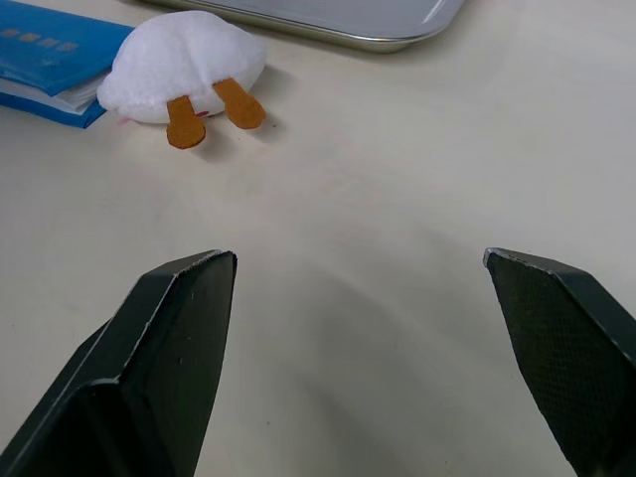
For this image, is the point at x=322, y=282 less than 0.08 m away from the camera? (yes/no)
no
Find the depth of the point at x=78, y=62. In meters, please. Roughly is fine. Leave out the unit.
0.22
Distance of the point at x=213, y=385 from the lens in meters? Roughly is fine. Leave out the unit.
0.08
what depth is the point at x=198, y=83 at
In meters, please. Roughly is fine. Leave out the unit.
0.19
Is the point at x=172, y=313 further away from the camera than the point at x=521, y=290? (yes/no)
no
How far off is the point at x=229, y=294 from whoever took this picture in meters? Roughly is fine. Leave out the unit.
0.10
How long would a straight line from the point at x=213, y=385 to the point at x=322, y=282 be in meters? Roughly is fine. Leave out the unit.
0.08
